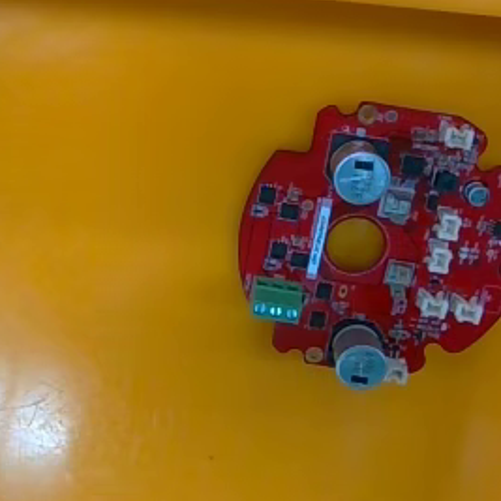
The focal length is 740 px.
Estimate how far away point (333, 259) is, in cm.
24.0
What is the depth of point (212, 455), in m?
0.273
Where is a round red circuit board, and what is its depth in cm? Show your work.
Pixel: (385, 242)
Endpoints: (272, 342), (485, 147)
Apparent size = sqrt((485 - 272)^2 + (342 - 147)^2) = 289 px
True size: about 9.2 cm
Depth = focal length * true size / apparent size = 740 * 9.2 / 289 = 23.6 cm
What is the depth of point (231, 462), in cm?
27.4
